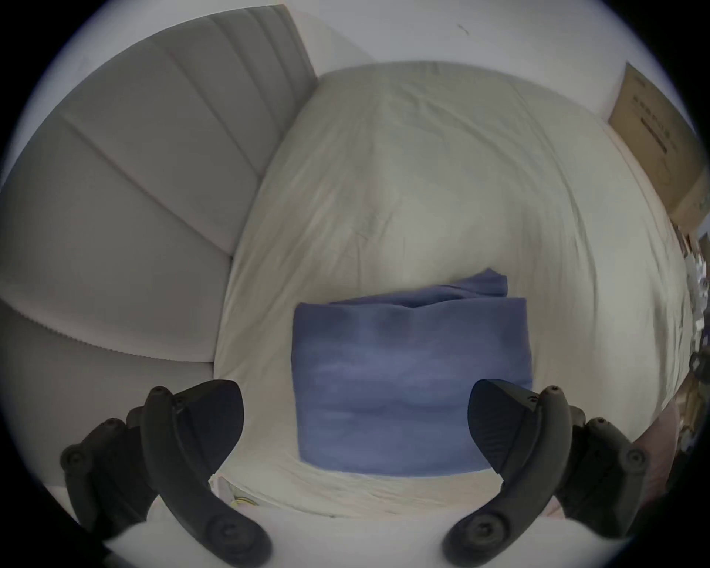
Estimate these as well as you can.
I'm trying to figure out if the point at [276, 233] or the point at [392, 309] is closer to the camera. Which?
Between the point at [276, 233] and the point at [392, 309], the one that comes first in depth is the point at [392, 309].
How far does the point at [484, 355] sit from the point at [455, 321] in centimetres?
The straight-line distance between the point at [455, 321] and the point at [484, 355] is 4.9 centimeters.
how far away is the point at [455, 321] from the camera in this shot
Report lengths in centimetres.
The distance between the lens and the point at [455, 321] is 19.7 centimeters.
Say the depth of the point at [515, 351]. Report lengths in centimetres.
Measured from the camera, the point at [515, 351] is 17.7 centimeters away.
